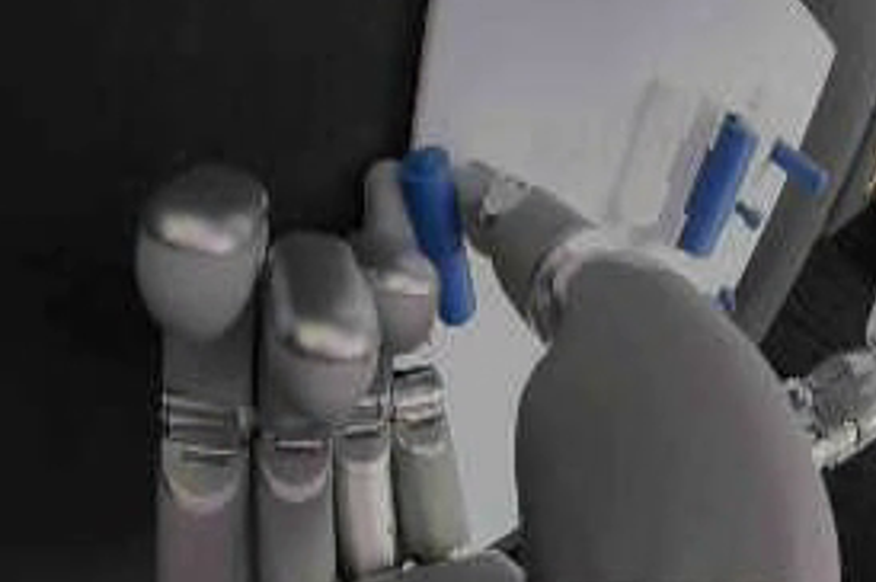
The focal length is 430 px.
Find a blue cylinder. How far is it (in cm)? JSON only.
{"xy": [430, 190], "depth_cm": 12.2}
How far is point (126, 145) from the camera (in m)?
0.083
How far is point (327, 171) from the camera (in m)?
0.119
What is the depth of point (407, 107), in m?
0.121
